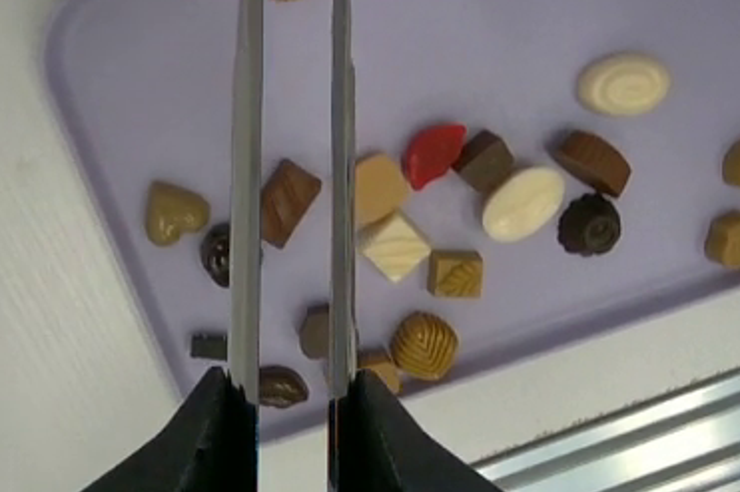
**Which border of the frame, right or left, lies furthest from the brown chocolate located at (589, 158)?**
left

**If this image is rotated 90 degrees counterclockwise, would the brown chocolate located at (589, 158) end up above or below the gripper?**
above

